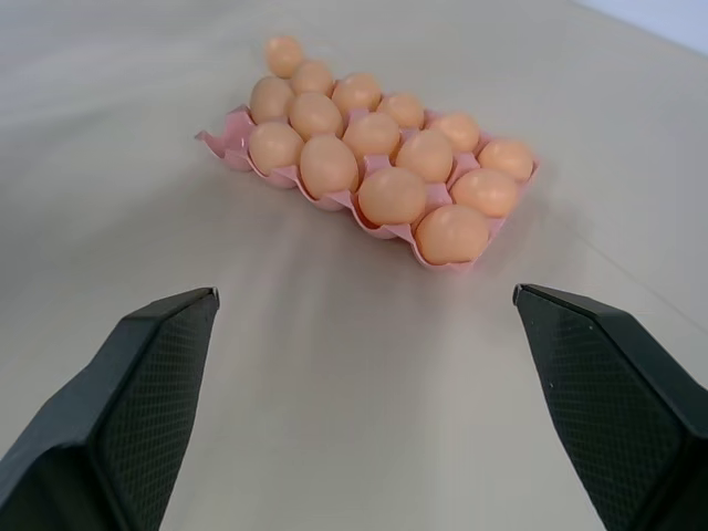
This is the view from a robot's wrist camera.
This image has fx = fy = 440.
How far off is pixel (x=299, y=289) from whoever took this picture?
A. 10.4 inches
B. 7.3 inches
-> A
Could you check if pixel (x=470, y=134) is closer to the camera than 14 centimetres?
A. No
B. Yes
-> A
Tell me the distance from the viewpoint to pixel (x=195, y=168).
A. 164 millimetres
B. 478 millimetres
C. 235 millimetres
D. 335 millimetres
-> D
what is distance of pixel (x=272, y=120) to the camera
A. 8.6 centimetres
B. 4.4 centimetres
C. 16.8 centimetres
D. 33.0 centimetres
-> D
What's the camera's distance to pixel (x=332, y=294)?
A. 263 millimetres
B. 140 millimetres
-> A
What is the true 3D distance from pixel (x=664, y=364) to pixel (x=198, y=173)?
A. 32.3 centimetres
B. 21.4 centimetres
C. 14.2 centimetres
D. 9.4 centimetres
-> A
